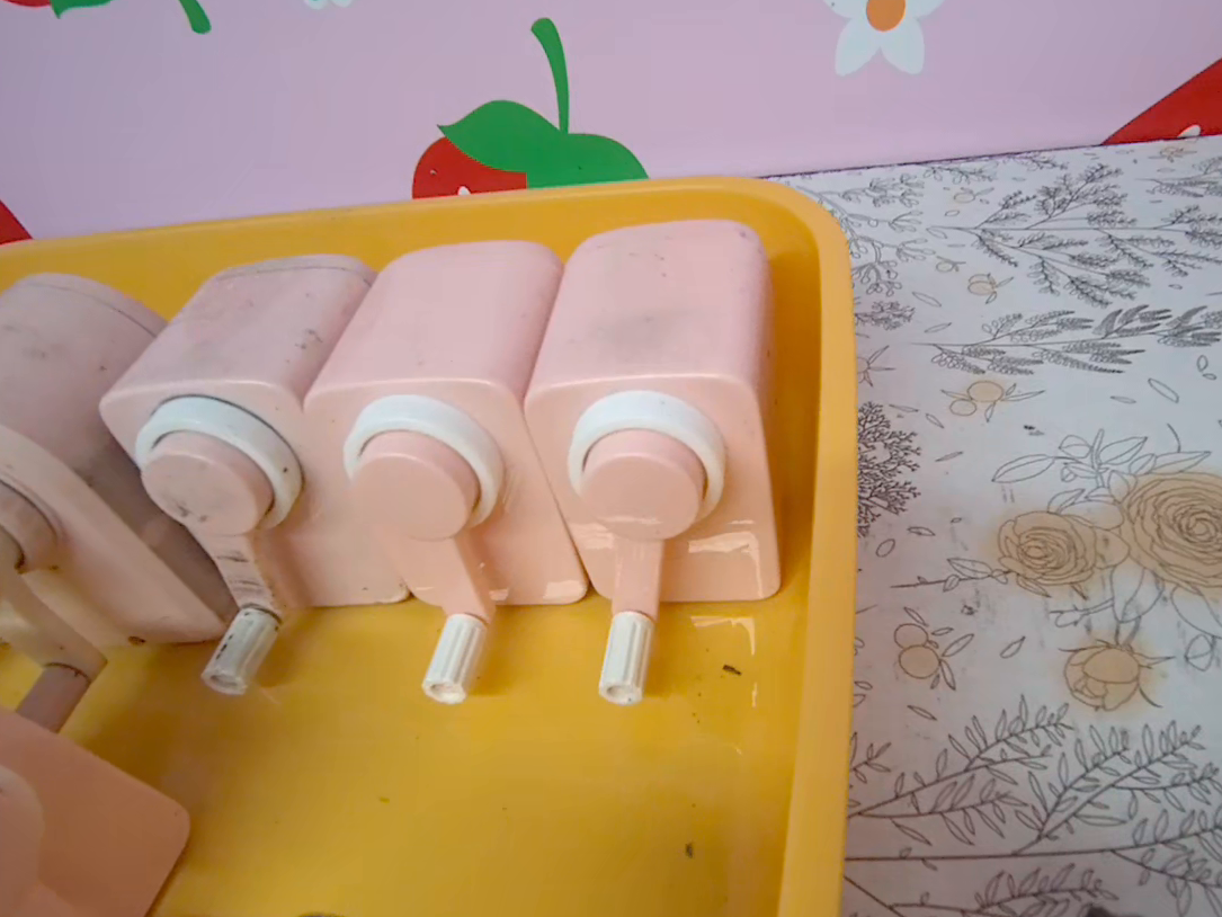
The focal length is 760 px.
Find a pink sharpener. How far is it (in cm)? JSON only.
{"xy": [651, 365], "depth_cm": 16.1}
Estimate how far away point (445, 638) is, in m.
0.200
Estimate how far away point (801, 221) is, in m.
0.206
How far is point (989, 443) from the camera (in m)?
0.246
